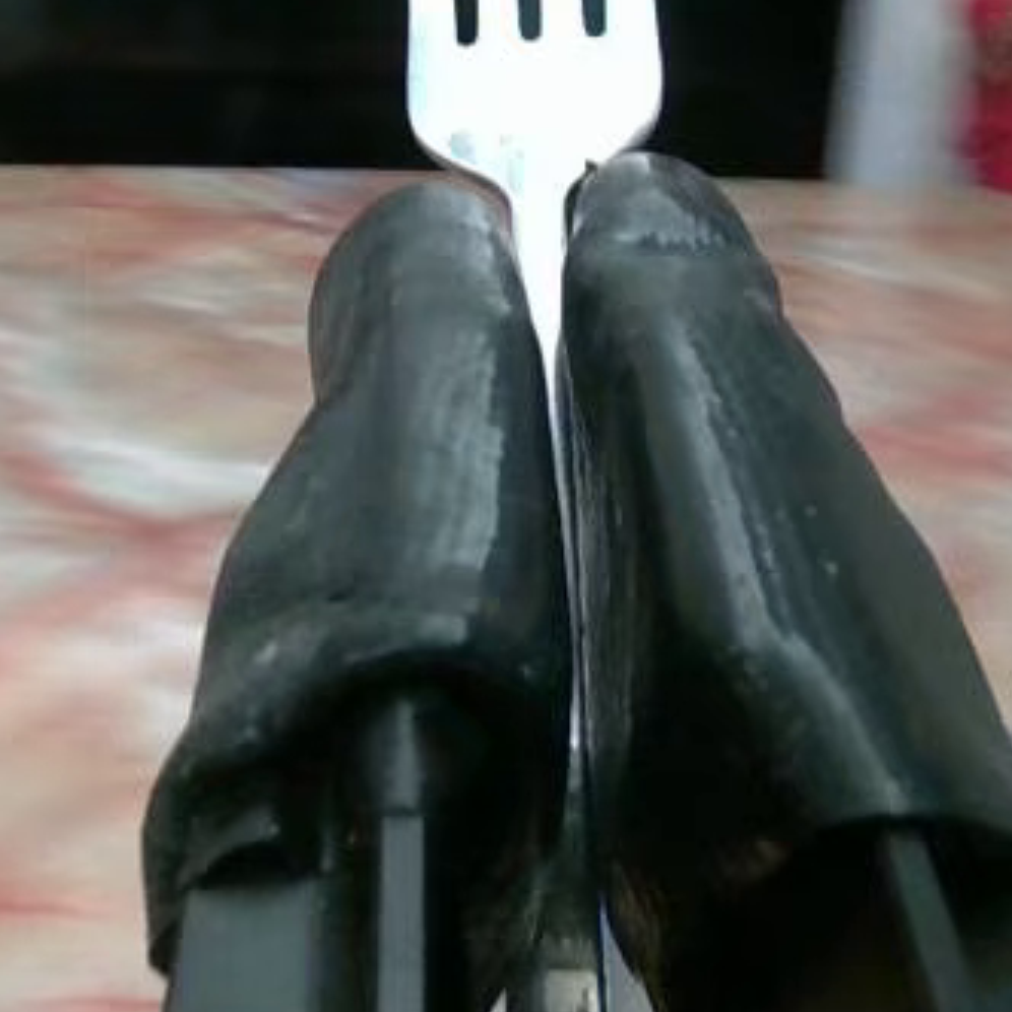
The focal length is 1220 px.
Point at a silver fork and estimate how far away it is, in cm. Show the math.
Pixel: (510, 111)
Opposite edges: (409, 36), (656, 36)
Size in pixels = 656 - 409 = 247 px
Actual size ≈ 2.3 cm
Distance from the camera = focal length · actual size / size in pixels = 1220 · 2.3 / 247 = 11.4 cm
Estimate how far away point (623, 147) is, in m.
0.108
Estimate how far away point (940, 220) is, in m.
0.864
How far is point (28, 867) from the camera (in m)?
0.252
